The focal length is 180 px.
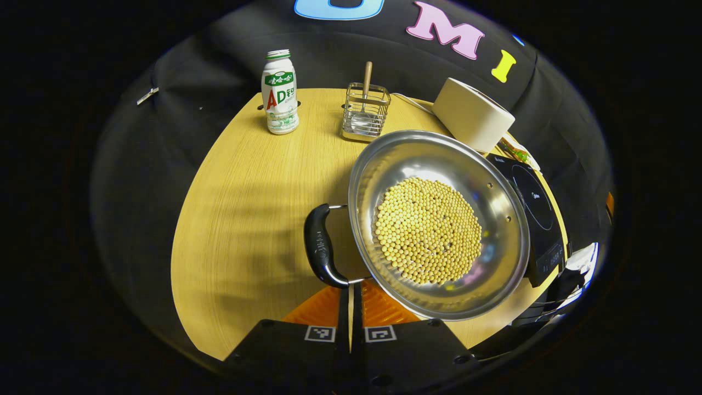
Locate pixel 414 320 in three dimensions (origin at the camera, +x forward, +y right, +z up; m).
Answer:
(0.075, 0.034, -0.077)

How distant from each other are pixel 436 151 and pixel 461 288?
23.4 centimetres

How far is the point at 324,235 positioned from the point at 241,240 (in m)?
0.14

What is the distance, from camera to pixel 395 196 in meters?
0.25

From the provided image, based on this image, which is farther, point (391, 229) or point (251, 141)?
point (251, 141)

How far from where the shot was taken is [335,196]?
24.7 cm

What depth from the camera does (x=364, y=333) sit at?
6.1 cm

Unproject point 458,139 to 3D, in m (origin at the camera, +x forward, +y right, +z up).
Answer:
(0.372, 0.266, 0.182)

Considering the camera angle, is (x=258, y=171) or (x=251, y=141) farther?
(x=251, y=141)

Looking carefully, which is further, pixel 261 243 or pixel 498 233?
pixel 498 233

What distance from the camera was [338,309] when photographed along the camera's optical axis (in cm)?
9.2

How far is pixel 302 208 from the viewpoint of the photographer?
0.743 ft

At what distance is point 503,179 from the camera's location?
0.726ft

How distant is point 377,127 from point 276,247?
0.918 feet

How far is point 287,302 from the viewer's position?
0.517ft

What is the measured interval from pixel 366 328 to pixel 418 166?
25.9 centimetres

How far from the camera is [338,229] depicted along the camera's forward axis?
219mm

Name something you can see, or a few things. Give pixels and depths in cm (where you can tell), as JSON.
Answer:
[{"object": "wooden table", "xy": [247, 203], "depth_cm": 21.4}, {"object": "white drink bottle", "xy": [280, 94], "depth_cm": 21.7}, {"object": "black induction cooktop", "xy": [535, 200]}, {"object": "shiny steel pot", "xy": [496, 208], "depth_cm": 23.3}]
